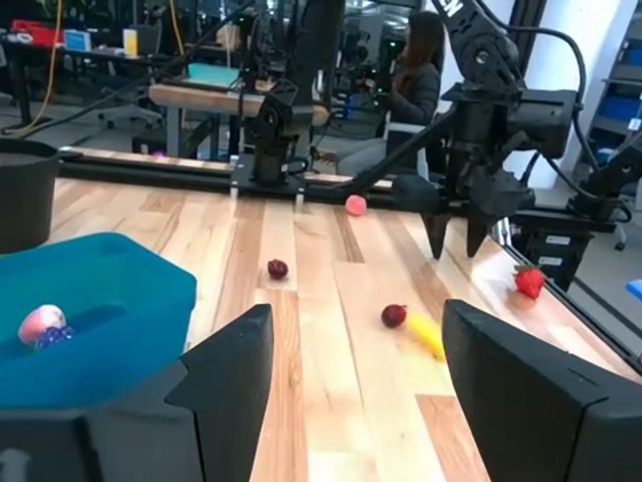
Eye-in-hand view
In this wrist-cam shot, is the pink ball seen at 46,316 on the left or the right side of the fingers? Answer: left
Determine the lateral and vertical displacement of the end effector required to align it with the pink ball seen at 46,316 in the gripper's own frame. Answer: left 8.4 in and down 4.2 in
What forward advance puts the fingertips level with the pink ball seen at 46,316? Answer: approximately 7.5 in
